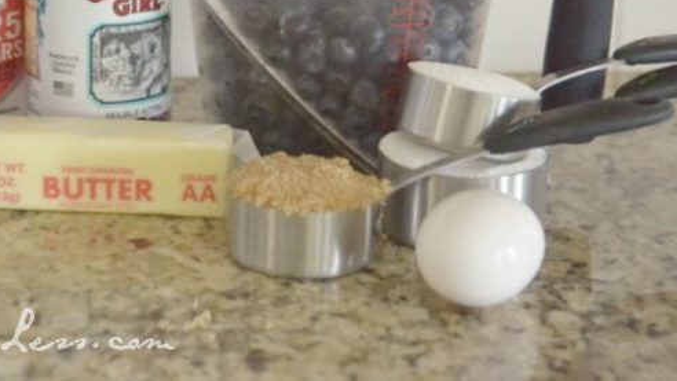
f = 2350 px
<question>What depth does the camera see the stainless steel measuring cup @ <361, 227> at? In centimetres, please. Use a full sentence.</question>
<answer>Seen from the camera, the stainless steel measuring cup @ <361, 227> lies at a depth of 91.3 centimeters.</answer>
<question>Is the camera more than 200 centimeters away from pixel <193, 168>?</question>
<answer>no</answer>
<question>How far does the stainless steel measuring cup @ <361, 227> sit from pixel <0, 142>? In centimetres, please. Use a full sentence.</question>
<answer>The direct distance between pixel <0, 142> and the stainless steel measuring cup @ <361, 227> works out to 15.4 centimeters.</answer>
